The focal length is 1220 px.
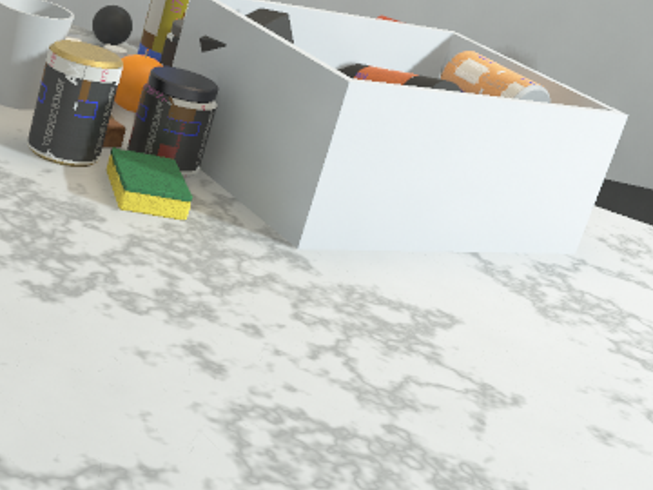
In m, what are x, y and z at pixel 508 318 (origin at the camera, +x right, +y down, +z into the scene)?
(0.170, 0.068, 1.163)

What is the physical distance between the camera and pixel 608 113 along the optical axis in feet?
4.395

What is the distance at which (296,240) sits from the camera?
116.8 cm

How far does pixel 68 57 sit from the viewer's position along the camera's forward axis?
114.7 cm

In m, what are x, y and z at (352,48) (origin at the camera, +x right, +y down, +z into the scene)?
(0.032, -0.239, 1.473)

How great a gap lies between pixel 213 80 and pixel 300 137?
0.168 meters

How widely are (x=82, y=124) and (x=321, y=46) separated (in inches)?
14.90

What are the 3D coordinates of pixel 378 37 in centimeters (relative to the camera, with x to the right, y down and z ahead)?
(6.4, -25.4, 148.9)

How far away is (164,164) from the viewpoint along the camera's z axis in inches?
47.22

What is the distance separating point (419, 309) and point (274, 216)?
7.00 inches

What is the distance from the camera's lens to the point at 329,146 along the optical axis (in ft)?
3.711

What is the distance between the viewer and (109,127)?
126.4cm

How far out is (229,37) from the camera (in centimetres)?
126.2

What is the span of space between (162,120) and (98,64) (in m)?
0.096

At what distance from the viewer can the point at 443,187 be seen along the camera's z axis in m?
1.243

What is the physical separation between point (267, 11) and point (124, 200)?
32.6 cm

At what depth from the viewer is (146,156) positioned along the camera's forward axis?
1204mm
